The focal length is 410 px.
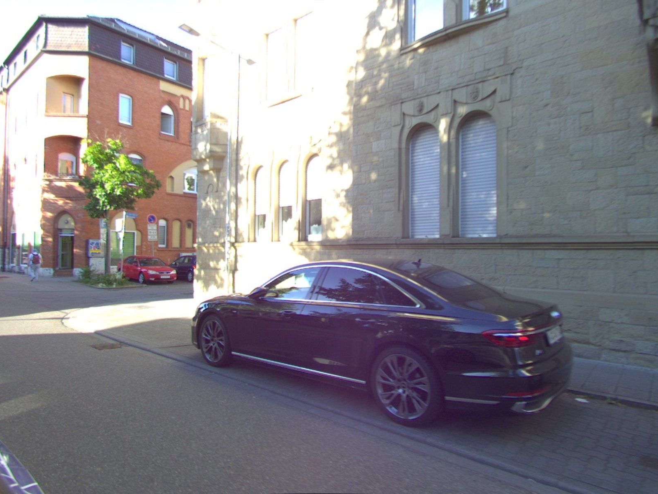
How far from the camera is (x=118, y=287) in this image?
19488 millimetres

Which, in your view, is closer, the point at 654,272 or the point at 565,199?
the point at 654,272

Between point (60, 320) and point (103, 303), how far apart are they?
3382 mm

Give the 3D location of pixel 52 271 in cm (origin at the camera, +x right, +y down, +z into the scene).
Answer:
(-1640, 144, 2402)

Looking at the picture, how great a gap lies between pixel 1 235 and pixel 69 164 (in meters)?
9.90

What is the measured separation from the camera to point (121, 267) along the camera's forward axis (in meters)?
23.1

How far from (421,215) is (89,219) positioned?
18764 millimetres

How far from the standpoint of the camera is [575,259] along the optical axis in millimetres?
5978

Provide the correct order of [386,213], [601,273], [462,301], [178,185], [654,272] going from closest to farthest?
[462,301] → [654,272] → [601,273] → [386,213] → [178,185]

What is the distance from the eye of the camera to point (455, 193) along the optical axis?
7145 mm

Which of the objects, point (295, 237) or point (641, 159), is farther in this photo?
point (295, 237)

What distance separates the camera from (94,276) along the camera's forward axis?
24199 millimetres

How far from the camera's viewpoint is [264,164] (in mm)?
10963

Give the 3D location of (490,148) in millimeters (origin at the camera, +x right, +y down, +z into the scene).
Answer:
(2757, -1628, 7050)

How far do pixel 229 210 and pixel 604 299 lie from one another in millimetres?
8991

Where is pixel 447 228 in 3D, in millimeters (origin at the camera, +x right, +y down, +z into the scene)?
(2075, -308, 7212)

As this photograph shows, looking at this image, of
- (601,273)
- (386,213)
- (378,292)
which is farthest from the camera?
(386,213)

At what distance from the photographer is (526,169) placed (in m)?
6.40

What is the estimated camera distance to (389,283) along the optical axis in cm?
408

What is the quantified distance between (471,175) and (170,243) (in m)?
25.0

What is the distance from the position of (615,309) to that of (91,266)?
25.8 meters

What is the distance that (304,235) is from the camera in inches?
401

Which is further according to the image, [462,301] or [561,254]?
[561,254]
